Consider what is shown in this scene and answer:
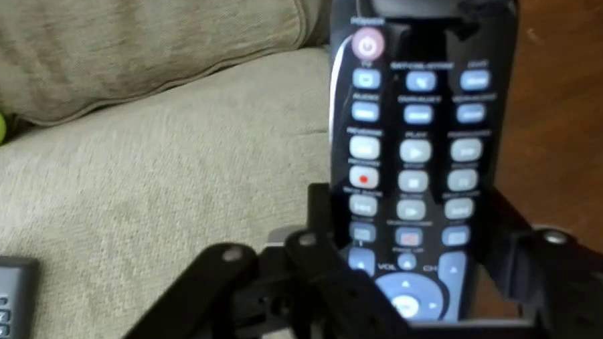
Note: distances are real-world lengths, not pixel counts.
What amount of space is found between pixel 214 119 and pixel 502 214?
12.79 inches

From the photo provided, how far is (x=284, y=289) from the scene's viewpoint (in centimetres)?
11.8

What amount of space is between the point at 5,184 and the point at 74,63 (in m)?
0.23

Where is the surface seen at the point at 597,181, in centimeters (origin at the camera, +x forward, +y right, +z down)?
(53.0, 32.4, 1.3)

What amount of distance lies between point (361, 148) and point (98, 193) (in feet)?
1.01

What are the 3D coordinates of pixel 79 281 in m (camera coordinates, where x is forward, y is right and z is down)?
(0.367, -0.162, 0.082)

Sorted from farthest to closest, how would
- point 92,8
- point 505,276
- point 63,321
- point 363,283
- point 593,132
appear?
point 92,8
point 593,132
point 63,321
point 505,276
point 363,283

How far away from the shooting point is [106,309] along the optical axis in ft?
1.20

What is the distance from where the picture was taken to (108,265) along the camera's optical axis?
1.204 feet

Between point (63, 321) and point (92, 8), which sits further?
point (92, 8)

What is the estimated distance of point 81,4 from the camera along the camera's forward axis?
1.876ft

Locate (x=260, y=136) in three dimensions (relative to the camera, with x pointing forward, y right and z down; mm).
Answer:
(410, -35, -28)

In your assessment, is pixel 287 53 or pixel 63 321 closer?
pixel 63 321

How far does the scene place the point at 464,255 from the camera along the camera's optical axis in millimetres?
152

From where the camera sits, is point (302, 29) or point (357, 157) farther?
point (302, 29)

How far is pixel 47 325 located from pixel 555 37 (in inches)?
20.68

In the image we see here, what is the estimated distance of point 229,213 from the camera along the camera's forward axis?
1.225 ft

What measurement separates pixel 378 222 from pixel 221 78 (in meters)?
0.42

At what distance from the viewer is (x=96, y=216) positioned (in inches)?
14.94

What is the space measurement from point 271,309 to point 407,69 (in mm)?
69

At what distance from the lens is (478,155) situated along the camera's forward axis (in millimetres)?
137

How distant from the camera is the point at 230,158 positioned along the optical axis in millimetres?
397

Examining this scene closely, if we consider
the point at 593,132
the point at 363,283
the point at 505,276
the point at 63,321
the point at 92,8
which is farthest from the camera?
the point at 92,8
